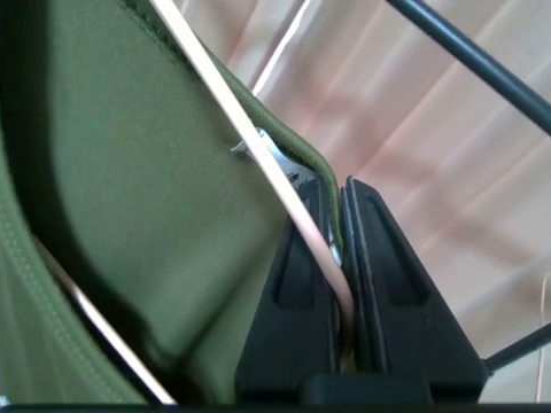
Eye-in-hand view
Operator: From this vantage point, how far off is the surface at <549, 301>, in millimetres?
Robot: About 605 mm
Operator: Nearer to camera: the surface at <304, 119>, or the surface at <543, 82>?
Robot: The surface at <543, 82>
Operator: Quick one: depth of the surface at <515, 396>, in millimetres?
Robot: About 741 mm
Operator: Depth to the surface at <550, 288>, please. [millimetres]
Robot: About 594 mm
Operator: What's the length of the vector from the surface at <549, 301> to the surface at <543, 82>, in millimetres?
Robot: About 389 mm
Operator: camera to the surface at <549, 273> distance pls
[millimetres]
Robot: About 583 mm
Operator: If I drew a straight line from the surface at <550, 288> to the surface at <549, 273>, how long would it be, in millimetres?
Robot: About 32 mm
